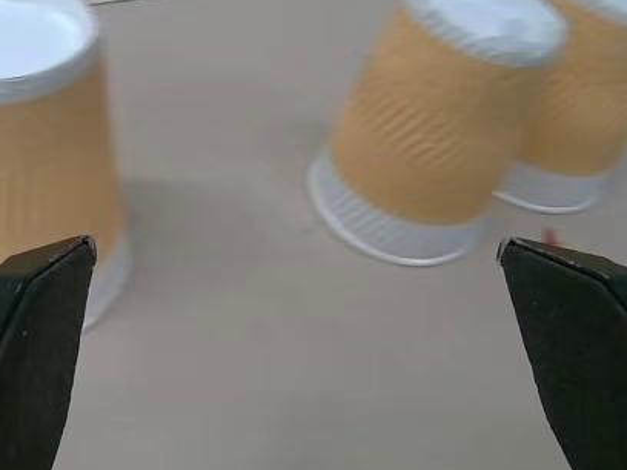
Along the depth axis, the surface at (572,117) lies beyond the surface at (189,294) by 0.048 meters.
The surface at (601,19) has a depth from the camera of 0.225 meters.
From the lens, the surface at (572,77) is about 0.238 meters away.
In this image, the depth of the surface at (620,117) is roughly 0.251 meters.
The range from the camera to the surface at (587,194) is 0.280 meters.
